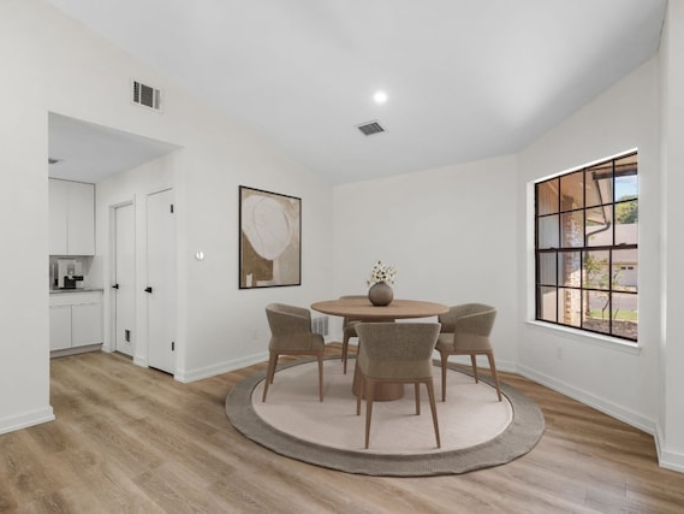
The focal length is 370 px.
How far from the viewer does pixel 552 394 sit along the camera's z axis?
3.41m

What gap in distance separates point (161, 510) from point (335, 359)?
2867mm

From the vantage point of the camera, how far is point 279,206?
4796 mm

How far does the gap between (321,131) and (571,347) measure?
3372mm

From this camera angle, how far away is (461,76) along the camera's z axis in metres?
3.07

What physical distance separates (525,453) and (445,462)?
55 centimetres

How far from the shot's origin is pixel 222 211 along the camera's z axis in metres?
4.13

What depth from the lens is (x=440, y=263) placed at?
4650 millimetres

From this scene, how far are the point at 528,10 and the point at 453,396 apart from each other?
2.98 metres

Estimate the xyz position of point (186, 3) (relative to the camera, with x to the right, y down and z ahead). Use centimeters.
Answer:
(-115, -189, 275)

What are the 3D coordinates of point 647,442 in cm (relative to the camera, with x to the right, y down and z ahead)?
(206, 125, 250)

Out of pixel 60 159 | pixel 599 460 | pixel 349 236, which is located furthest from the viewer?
pixel 349 236

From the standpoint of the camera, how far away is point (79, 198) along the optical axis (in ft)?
16.9

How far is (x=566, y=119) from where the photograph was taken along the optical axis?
3474 mm

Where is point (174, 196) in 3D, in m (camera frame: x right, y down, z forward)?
(-1.77, -0.63, 3.91)

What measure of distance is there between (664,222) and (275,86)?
128 inches

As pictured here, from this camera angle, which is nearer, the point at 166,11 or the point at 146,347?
the point at 166,11

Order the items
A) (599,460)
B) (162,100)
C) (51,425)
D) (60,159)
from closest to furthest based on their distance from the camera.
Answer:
(599,460)
(51,425)
(162,100)
(60,159)

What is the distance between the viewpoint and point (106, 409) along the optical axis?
3063 millimetres

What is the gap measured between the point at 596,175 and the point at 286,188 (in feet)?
11.2

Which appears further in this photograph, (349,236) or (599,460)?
(349,236)

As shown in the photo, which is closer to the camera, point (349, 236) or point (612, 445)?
point (612, 445)

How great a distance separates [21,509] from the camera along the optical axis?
1.84 m
